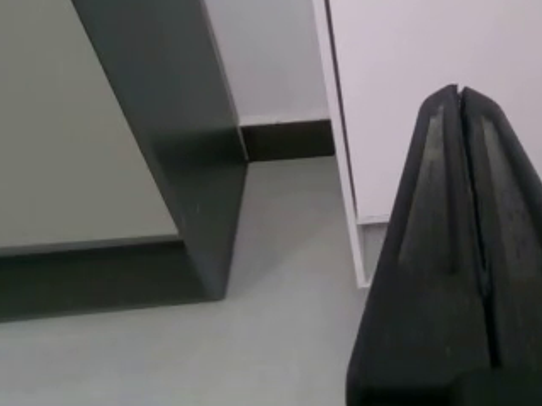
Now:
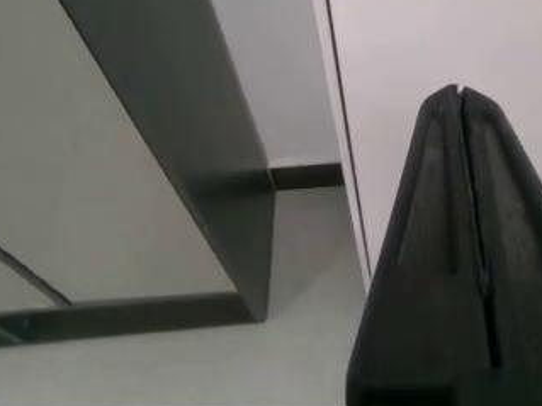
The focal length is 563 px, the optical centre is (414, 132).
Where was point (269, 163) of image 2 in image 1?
[240, 120]
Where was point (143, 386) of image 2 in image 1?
[53, 377]
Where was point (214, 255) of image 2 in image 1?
[147, 157]
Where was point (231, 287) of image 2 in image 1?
[174, 225]
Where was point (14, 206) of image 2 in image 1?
out of view
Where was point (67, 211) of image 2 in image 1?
out of view
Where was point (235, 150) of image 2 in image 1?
[191, 55]
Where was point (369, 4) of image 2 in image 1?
out of view
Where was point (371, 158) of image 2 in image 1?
out of view
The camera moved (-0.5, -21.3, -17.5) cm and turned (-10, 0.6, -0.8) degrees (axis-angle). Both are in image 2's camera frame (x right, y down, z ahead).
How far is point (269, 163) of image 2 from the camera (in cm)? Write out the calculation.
In image 1: (240, 120)
Lens distortion: small
With the camera's turn undone = (240, 120) rotated by (10, -0.6, 0.8) degrees = (231, 18)
Disparity in y = 18 - 163 = -145 px
Pixels from centre = 18 - 132 = -114 px
Depth = (focal length * move down - pixels from centre * move ahead) / disparity = (563 * (-21.3) - (-114) * (-17.5)) / (-145) = (-11991.9 - 1995) / (-145) = -13986.9 / (-145) = 96.5 cm
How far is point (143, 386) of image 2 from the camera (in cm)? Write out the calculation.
In image 1: (53, 377)
Lens distortion: small
With the camera's turn undone = (53, 377) rotated by (10, -0.6, 0.8) degrees = (63, 264)
Disparity in y = 264 - 386 = -122 px
Pixels from centre = 264 - 132 = 132 px
Depth = (focal length * move down - pixels from centre * move ahead) / disparity = (563 * (-21.3) - 132 * (-17.5)) / (-122) = (-11991.9 - (-2310)) / (-122) = -9681.9 / (-122) = 79.4 cm
